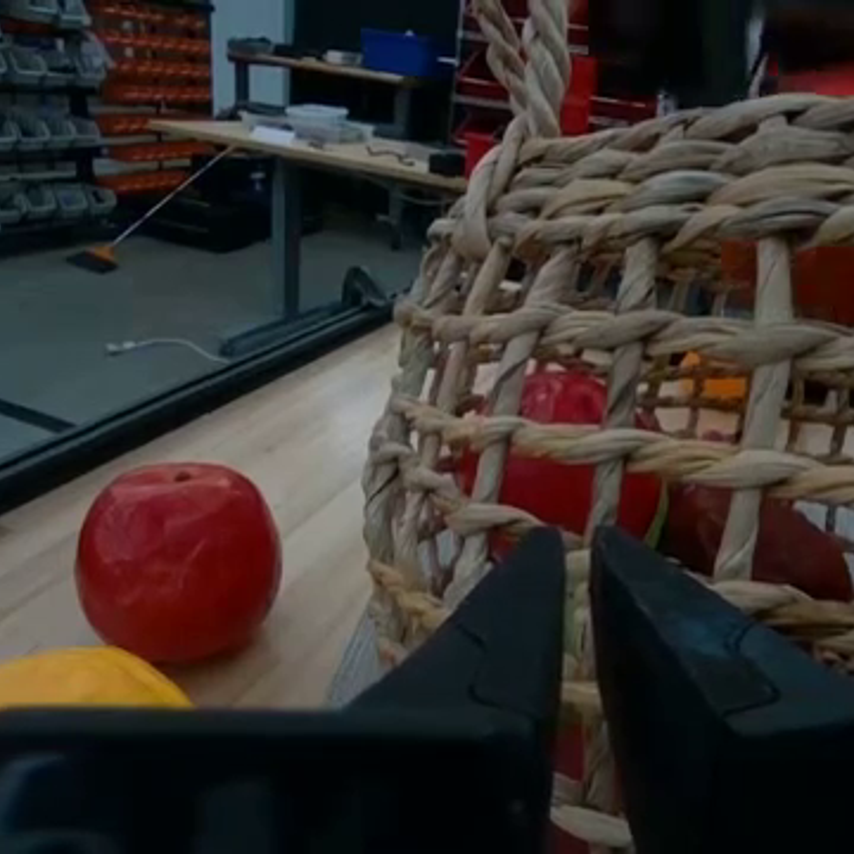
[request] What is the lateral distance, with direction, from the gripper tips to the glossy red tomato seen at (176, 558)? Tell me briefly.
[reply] Best guess: 0.143m left.
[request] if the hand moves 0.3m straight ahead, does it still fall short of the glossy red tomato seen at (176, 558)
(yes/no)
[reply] No.
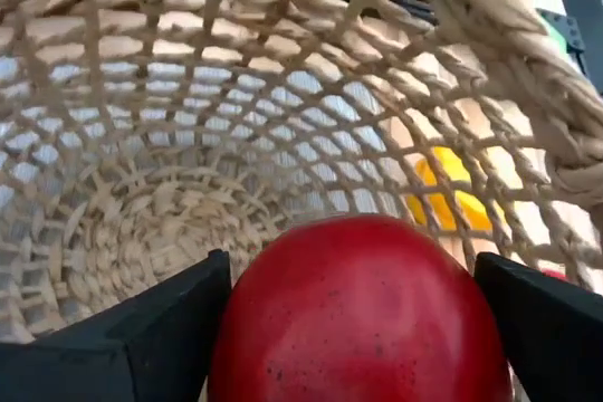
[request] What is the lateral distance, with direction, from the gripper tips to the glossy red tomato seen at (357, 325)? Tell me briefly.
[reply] Best guess: 0.004m left.
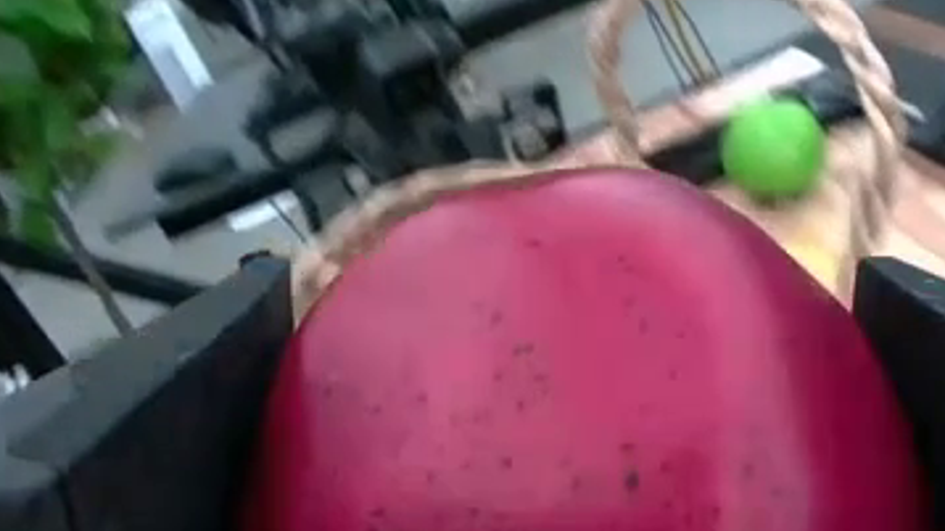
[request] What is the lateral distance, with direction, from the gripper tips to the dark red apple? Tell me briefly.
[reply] Best guess: 0.004m left.
